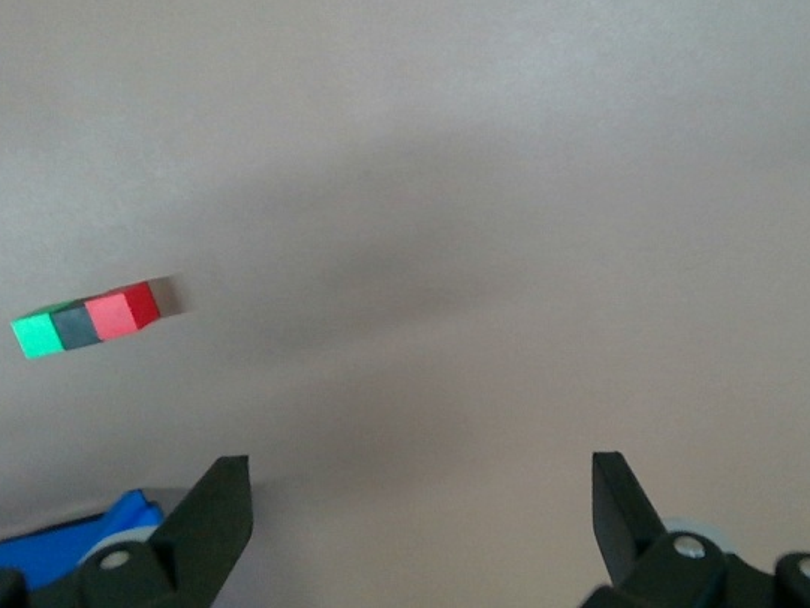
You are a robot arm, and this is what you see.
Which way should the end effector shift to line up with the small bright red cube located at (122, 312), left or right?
Left
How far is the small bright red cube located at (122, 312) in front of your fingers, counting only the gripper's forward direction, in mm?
About 313 millimeters
